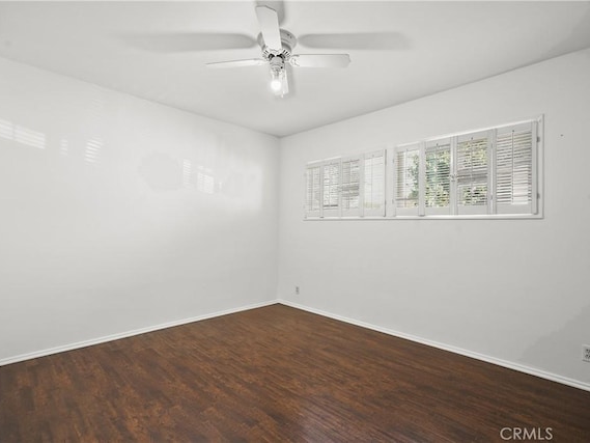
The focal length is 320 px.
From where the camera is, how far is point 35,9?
226 centimetres

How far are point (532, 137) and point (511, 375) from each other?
2116 mm

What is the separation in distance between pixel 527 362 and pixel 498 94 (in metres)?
2.50

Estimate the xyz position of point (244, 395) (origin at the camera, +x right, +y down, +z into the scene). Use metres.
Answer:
(-0.38, 1.32, 2.43)

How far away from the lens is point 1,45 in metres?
2.69

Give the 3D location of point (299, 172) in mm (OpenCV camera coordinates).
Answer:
(69, -775, 5078)

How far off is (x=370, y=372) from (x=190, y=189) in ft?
10.1

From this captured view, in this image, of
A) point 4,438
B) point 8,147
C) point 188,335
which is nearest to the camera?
point 4,438

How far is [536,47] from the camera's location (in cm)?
259

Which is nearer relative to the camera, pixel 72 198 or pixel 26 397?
pixel 26 397

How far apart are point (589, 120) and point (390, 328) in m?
2.77

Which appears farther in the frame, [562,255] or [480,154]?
[480,154]

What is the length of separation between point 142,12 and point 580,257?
3866 mm

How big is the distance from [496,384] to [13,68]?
5038 millimetres

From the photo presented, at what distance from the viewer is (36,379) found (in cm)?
266

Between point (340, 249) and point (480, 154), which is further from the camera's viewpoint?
point (340, 249)

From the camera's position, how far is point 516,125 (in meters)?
2.95

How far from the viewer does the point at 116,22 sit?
238 cm

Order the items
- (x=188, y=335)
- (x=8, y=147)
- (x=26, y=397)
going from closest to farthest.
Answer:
(x=26, y=397) → (x=8, y=147) → (x=188, y=335)

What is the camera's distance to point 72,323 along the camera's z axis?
10.8ft

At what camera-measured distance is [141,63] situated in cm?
299

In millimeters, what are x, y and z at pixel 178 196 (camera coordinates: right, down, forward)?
(-1499, -321, 4148)

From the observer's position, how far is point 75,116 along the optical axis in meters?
3.30
